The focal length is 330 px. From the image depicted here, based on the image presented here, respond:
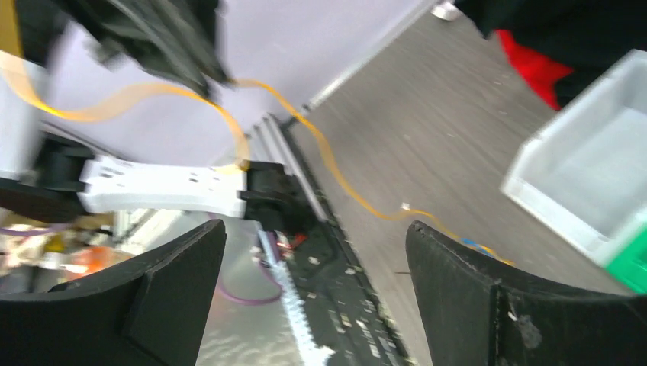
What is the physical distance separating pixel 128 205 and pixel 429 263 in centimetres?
41.1

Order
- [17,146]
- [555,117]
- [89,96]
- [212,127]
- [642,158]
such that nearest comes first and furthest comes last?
1. [17,146]
2. [642,158]
3. [555,117]
4. [89,96]
5. [212,127]

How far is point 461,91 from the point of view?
51.1 centimetres

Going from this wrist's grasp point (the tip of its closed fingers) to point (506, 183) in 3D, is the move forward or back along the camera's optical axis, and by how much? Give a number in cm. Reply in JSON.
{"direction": "forward", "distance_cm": 22.6}

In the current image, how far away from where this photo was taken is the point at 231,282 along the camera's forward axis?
60.7 centimetres

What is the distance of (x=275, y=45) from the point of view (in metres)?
0.666

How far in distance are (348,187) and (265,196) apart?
15.9cm

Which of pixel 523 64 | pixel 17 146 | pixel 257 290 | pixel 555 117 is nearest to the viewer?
pixel 17 146

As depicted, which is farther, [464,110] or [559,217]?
[464,110]

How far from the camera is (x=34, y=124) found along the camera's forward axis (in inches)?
12.50

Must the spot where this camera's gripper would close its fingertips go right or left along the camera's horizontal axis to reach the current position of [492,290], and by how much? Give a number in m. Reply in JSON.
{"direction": "right", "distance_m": 0.043}

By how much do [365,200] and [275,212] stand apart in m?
0.148

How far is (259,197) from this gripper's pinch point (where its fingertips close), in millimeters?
310

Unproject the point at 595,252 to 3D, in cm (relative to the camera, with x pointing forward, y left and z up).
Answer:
(30.9, -26.1, -6.2)

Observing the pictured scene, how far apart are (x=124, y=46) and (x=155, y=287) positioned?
141 millimetres

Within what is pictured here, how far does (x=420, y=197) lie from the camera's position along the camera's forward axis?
1.554 feet

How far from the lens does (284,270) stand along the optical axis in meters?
0.548

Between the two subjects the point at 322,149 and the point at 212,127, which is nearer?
the point at 322,149

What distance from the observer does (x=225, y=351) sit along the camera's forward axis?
21.52 inches

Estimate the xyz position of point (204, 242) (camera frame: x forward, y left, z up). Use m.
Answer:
(0.125, 0.043, -0.021)

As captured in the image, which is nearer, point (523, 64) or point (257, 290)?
point (523, 64)

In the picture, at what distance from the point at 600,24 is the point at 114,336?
0.543 metres

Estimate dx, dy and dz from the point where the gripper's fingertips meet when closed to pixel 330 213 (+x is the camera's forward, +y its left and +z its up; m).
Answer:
(0.405, -0.022, -0.026)

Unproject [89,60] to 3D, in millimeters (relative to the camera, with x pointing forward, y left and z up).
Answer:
(563, 396, 218)

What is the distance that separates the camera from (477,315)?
8.3cm

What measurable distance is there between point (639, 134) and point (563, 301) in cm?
44.1

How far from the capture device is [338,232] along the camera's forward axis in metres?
0.528
